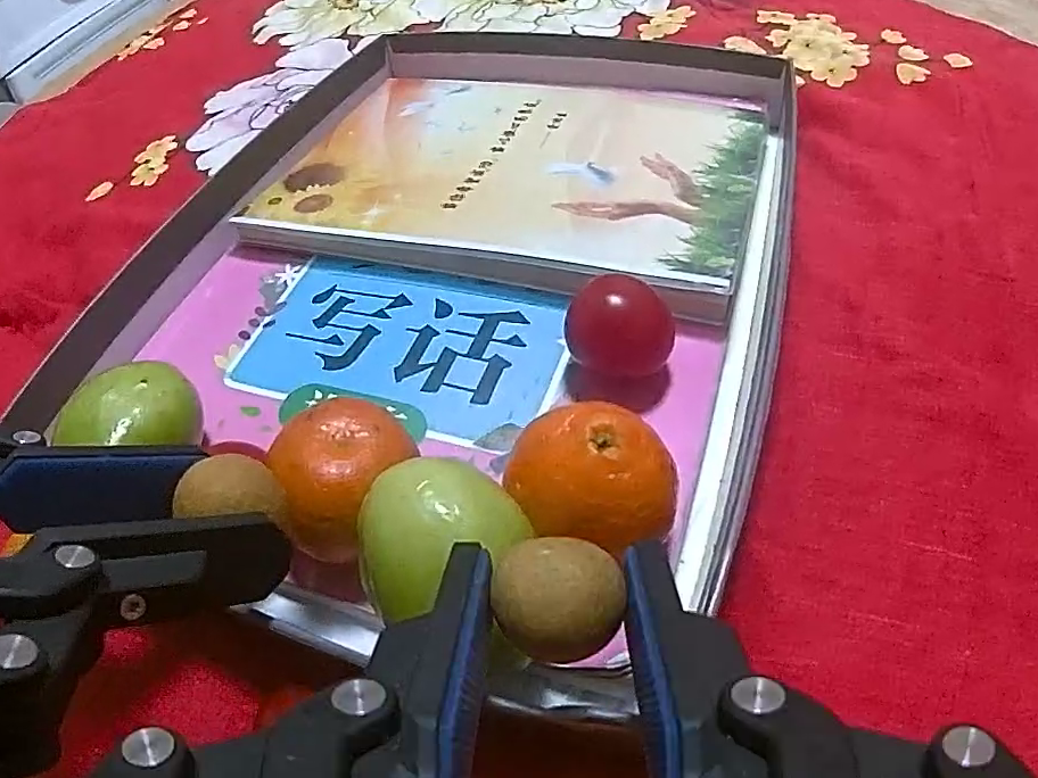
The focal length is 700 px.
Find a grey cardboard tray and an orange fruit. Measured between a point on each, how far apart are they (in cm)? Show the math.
Grey cardboard tray: at (180, 253), depth ≈ 25.2 cm
Orange fruit: at (591, 473), depth ≈ 14.8 cm
Gap in the image plane ≈ 17.8 cm
Depth gap = 25.2 - 14.8 = 10.4 cm
Straight-line distance = sqrt(gap in the image plane^2 + depth gap^2) = sqrt(17.8^2 + 10.4^2) = 20.6 cm
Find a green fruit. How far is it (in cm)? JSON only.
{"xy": [427, 504], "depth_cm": 13.7}
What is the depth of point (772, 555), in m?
0.17
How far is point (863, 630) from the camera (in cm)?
15.0
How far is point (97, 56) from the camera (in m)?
0.54
